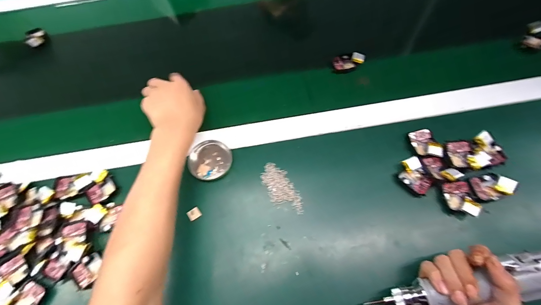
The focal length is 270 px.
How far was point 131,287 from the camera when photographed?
24.9cm

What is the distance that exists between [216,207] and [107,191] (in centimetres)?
16.6

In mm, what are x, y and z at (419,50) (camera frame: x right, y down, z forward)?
(506, -346, 920)

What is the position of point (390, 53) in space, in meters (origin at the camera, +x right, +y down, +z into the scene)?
(0.494, -0.404, 1.112)

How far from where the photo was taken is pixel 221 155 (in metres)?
0.435

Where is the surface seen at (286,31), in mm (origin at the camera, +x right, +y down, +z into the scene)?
(70, -514, 1152)

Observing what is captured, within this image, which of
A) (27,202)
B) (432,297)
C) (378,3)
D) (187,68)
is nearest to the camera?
(432,297)

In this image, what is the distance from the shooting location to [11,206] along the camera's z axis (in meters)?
0.396

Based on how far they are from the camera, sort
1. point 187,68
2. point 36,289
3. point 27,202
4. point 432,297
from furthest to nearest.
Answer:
1. point 187,68
2. point 27,202
3. point 36,289
4. point 432,297

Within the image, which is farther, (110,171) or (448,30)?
(448,30)

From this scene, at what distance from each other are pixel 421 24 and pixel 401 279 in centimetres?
82.1

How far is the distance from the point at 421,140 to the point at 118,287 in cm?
44.2

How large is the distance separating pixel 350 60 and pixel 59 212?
53.4 cm

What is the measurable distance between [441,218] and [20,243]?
1.957ft

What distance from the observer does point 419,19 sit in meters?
0.864

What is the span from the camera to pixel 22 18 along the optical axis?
1.021 m

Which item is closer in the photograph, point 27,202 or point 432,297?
point 432,297

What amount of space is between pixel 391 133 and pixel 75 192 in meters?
0.497

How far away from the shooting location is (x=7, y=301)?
0.353m

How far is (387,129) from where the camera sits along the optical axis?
17.10 inches

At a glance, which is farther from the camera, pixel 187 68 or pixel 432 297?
pixel 187 68

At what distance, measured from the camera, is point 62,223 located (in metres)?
0.389

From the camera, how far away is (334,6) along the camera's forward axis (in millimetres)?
1169
